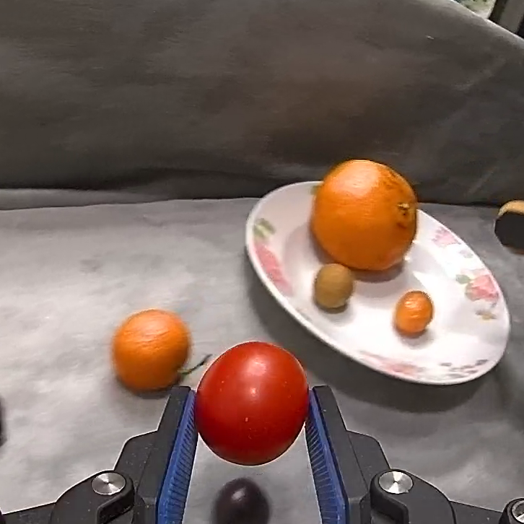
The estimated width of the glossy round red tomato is 3 centimeters.
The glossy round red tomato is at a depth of 10 centimeters.
